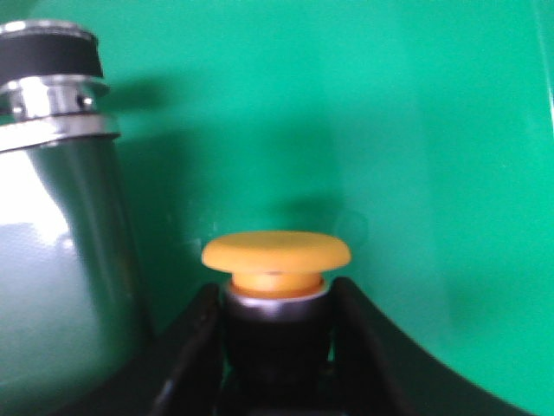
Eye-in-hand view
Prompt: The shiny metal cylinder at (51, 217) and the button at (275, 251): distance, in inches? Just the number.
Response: 2.1

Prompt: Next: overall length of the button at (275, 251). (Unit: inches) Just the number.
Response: 1.4

